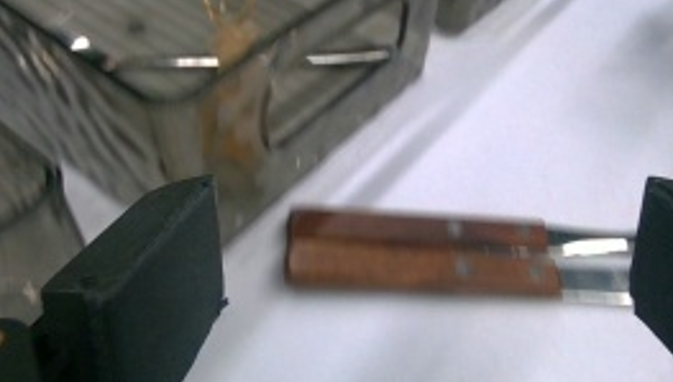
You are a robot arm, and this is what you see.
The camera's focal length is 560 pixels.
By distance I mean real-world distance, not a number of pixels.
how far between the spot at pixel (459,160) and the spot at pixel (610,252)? 72mm.
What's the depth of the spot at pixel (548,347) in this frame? 189mm.
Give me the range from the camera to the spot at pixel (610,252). 213mm.
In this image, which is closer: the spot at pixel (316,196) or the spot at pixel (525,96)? The spot at pixel (316,196).
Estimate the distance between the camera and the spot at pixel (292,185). 227mm.
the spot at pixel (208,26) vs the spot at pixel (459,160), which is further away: The spot at pixel (208,26).
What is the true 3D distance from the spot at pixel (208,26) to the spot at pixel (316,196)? 124mm.
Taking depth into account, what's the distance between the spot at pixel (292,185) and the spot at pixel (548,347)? 113mm.
